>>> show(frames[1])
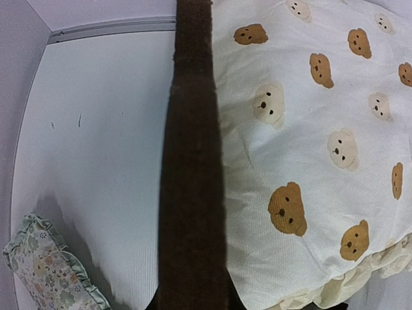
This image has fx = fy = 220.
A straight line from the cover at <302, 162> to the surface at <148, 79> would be 0.29 m long.
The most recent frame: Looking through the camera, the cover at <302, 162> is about 0.16 m away.
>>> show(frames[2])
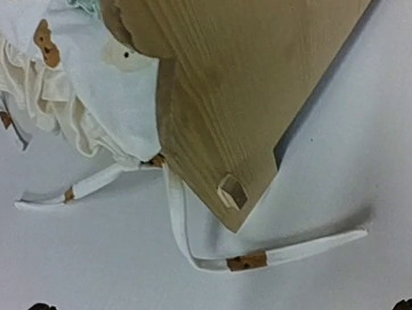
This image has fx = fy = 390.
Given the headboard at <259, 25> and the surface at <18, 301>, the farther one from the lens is the surface at <18, 301>.
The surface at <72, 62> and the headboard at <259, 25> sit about 0.13 m from each other.
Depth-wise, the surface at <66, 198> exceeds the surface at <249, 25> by 0.17 m.
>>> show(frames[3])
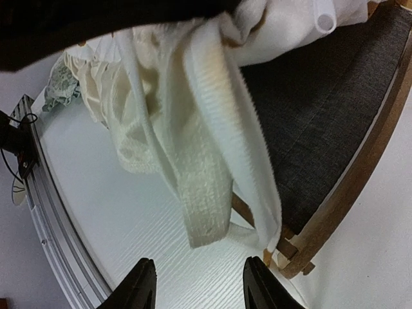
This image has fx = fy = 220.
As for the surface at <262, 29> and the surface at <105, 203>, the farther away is the surface at <105, 203>.
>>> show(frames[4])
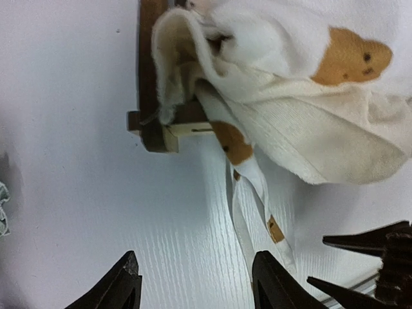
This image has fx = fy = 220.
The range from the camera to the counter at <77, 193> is 0.18 m.
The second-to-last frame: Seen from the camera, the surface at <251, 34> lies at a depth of 0.07 m.
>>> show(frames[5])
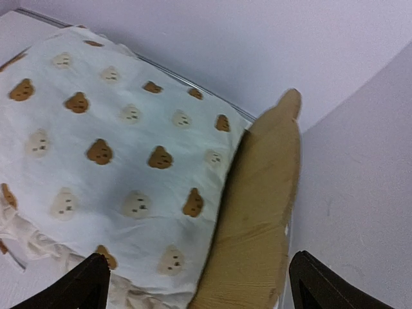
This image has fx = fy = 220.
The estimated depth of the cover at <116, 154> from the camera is 0.26 m.
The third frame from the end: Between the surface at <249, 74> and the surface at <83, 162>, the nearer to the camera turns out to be the surface at <249, 74>.
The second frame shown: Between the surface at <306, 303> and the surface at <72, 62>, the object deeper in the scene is the surface at <306, 303>.
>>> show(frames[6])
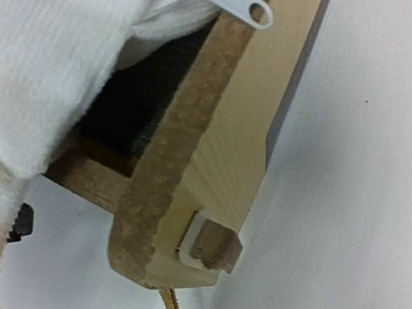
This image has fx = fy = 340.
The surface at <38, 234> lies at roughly 0.18 m from the camera.
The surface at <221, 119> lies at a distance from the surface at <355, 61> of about 0.15 m.
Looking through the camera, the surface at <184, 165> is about 0.06 m away.
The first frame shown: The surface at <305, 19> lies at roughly 0.20 m from the camera.
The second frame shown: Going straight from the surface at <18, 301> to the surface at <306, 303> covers 0.26 m.
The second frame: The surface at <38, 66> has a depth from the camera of 0.30 m.
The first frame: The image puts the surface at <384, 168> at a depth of 0.16 m.
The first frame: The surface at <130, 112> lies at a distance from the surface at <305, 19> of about 0.29 m.
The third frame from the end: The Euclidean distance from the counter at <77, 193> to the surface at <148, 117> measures 0.15 m.
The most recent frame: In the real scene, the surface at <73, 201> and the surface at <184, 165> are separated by 0.15 m, point to point.
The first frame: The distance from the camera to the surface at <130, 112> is 0.34 m.
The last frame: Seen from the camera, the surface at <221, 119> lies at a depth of 0.07 m.
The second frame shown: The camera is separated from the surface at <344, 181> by 0.31 m.
